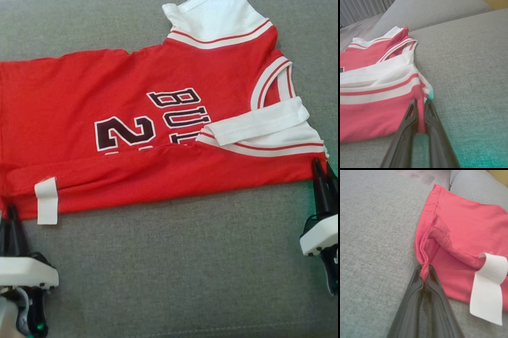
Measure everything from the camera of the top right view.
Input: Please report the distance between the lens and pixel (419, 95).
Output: Estimated at 4.0 in.
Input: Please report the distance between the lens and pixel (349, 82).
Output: Estimated at 5.2 in.
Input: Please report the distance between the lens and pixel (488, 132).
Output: Estimated at 3.4 in.
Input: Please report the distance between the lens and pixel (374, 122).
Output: Estimated at 4.0 in.
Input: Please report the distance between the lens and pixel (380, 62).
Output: Estimated at 6.4 in.
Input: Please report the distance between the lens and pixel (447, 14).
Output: Estimated at 17.8 in.
